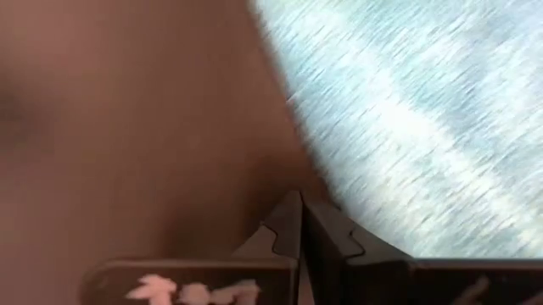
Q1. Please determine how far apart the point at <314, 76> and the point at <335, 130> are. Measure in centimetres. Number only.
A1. 2.4

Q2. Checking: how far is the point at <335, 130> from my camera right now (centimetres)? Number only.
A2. 11.2

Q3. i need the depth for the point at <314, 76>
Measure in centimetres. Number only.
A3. 11.3

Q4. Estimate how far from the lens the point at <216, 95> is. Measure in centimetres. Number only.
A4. 11.3

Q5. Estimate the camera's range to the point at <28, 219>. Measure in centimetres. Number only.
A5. 11.0

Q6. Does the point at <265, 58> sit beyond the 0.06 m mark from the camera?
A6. Yes.

